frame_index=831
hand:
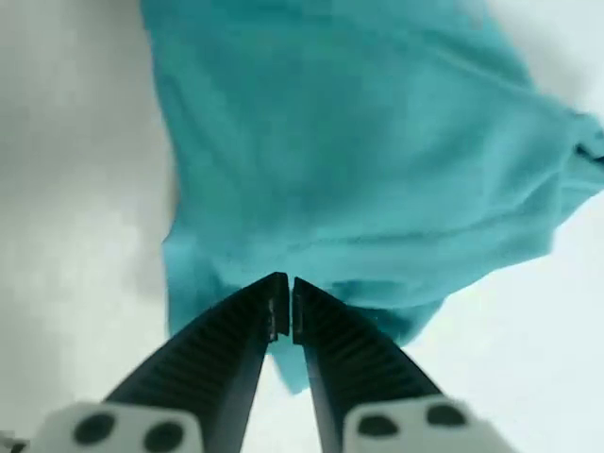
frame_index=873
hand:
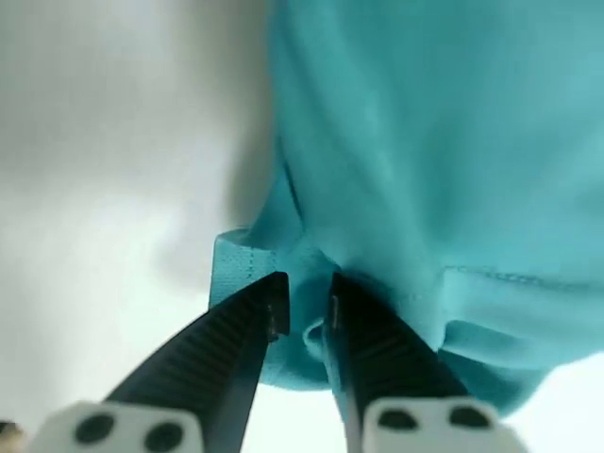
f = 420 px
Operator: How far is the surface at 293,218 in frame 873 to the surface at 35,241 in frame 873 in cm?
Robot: 9.6 cm.
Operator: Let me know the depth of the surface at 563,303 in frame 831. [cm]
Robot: 21.2 cm.
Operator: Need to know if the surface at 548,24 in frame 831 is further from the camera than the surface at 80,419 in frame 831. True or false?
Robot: True.
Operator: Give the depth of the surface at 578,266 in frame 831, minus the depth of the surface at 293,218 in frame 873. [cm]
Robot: 6.5 cm.
